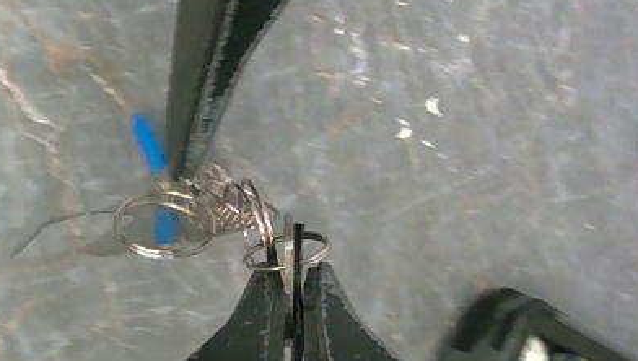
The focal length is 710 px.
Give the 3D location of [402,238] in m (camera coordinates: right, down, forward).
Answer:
(0.051, 0.035, 0.429)

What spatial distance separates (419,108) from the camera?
0.42 meters

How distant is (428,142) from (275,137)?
99 mm

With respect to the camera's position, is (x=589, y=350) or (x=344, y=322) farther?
(x=589, y=350)

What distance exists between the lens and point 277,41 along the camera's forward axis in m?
0.38

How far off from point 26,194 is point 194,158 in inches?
8.83

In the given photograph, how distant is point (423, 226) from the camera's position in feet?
1.42

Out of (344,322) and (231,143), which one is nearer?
(344,322)

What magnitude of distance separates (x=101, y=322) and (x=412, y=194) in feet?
0.64

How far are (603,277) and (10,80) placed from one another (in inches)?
15.92

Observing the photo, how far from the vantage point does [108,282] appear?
0.36m

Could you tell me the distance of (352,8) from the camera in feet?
1.31

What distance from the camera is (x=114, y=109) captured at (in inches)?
13.82

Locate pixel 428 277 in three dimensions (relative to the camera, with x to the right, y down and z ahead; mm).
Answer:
(68, 61, 439)

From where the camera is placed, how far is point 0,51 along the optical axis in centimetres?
32.7

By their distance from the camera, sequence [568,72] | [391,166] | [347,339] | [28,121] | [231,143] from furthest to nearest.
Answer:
[568,72], [391,166], [231,143], [28,121], [347,339]

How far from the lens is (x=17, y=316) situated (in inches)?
13.48

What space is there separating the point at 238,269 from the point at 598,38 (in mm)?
286

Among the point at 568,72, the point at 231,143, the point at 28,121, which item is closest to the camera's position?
the point at 28,121

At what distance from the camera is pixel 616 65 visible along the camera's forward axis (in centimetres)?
48.4

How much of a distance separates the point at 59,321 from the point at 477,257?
25.6 centimetres

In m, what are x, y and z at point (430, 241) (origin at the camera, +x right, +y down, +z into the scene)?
(0.069, 0.038, 0.437)

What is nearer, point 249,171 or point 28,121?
point 28,121
